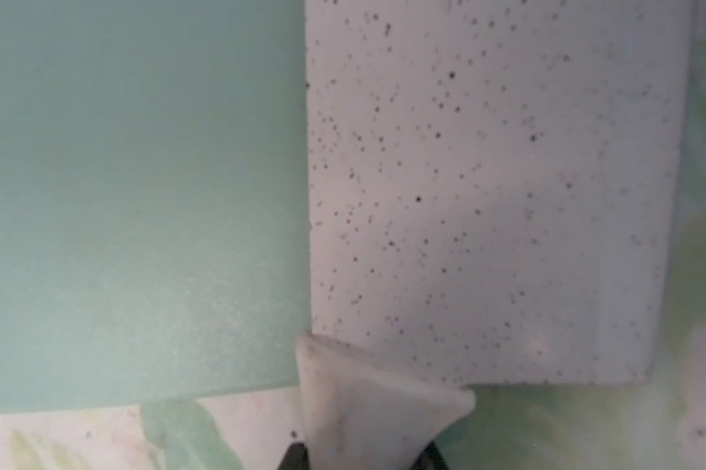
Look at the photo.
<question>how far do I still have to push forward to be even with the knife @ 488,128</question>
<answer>0.7 inches</answer>
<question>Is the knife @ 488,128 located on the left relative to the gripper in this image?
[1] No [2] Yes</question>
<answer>1</answer>
